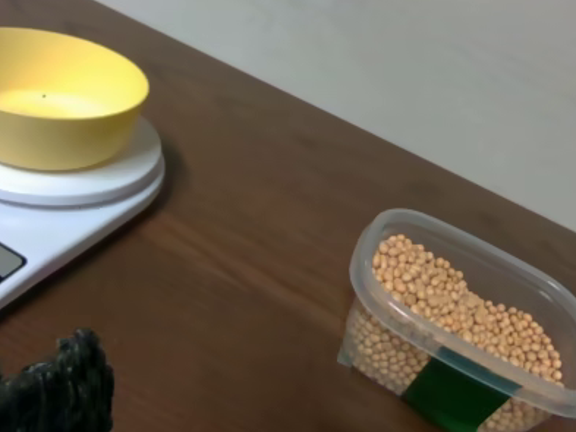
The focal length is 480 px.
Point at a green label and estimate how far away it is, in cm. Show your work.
Pixel: (456, 401)
Endpoints: (426, 366), (488, 415)
Size in the image = sqrt((488 - 426)^2 + (415 - 366)^2) = 79 px
Real size: about 4.4 cm
Distance from the camera = focal length * real size / size in the image = 480 * 4.4 / 79 = 26.7 cm
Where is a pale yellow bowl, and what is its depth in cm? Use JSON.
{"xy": [41, 92], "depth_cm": 33.8}
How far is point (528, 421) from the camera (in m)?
0.264
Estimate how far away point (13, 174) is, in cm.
27.5
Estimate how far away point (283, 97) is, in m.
0.612
